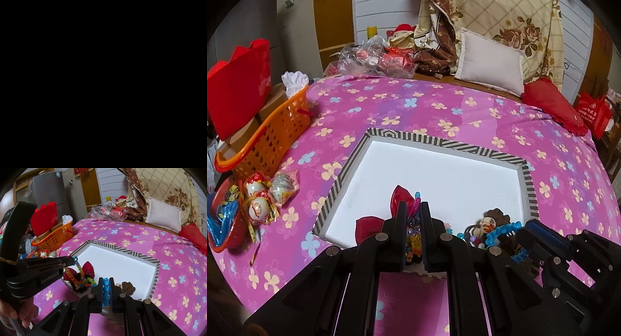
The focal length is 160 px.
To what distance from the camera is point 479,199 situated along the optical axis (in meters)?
0.250

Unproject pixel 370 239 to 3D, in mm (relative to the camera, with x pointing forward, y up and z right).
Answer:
(77, -37, -22)

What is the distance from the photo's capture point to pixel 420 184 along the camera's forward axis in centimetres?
26.8

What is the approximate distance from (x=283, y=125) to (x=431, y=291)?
446mm

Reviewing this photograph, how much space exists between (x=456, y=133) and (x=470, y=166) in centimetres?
8.9

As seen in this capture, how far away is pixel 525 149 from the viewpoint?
34.1 centimetres

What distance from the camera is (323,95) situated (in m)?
0.462

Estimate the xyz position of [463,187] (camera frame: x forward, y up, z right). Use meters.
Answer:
(0.265, -0.031, 0.090)

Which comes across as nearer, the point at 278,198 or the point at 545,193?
the point at 278,198

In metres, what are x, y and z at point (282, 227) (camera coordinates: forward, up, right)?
(0.203, -0.105, -0.232)

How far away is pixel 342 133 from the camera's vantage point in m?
0.356

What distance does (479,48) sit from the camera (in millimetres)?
630

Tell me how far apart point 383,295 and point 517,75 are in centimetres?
104.0

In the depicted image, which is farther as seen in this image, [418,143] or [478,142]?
[478,142]

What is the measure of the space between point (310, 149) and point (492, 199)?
40.2 centimetres

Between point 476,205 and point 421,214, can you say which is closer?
point 421,214

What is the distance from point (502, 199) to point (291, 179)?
402 mm

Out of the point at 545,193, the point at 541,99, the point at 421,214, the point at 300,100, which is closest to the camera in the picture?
the point at 421,214

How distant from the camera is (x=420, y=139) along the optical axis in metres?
0.300

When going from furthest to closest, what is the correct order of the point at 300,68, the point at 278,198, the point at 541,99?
the point at 300,68 → the point at 541,99 → the point at 278,198

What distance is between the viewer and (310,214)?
226mm

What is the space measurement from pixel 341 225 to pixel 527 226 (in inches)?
9.49

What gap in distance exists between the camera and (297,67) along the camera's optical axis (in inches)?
36.04
